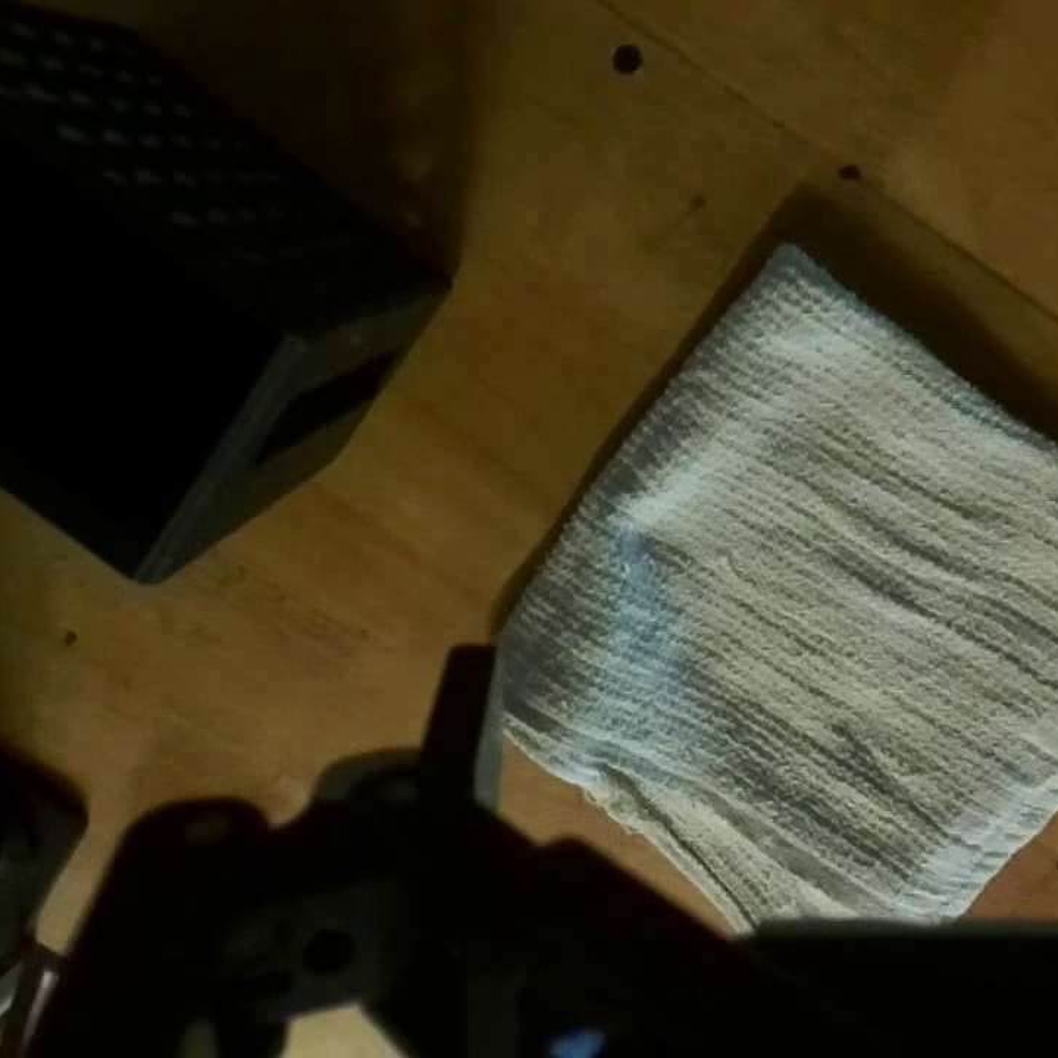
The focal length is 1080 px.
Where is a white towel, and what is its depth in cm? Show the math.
Position in the image: (842, 570)
Edge pixels: (618, 454), (1056, 810)
Size in pixels = sqrt((1056 - 618)^2 + (810 - 454)^2) = 564 px
True size: about 20.2 cm
Depth = focal length * true size / size in pixels = 1080 * 20.2 / 564 = 38.7 cm
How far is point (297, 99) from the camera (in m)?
0.35
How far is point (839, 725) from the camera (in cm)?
39.0
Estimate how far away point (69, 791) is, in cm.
45.7
